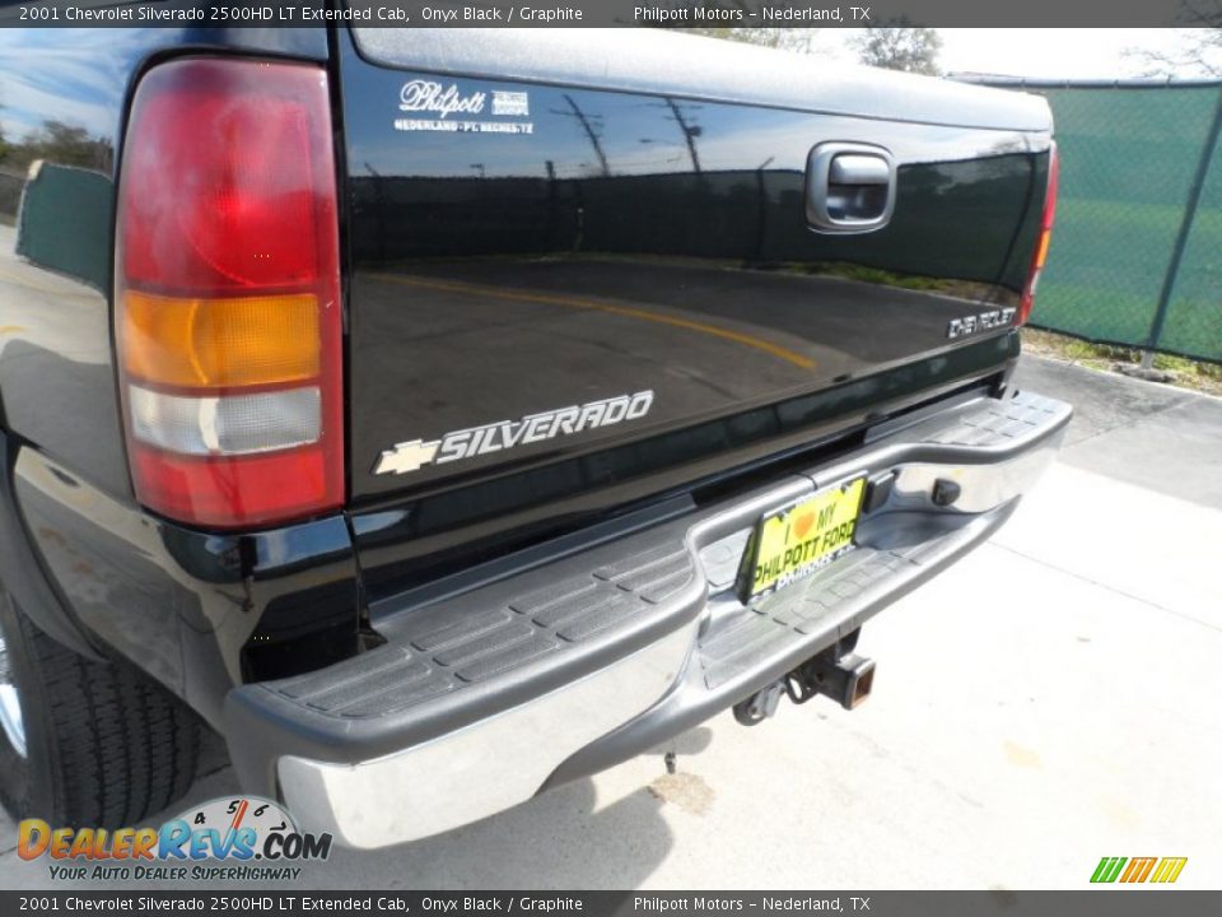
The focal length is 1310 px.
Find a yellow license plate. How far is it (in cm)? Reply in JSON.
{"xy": [801, 539], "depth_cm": 192.0}
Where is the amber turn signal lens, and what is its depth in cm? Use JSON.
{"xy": [219, 340], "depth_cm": 134.1}
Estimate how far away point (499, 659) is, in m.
1.465
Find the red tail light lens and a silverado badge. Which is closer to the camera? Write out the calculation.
Red tail light lens: at (229, 293), depth: about 133.2 cm
Silverado badge: at (513, 433), depth: about 158.7 cm
Depths: 133.2 < 158.7
Closer: red tail light lens
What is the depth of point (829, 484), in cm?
195.4
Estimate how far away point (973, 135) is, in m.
2.050
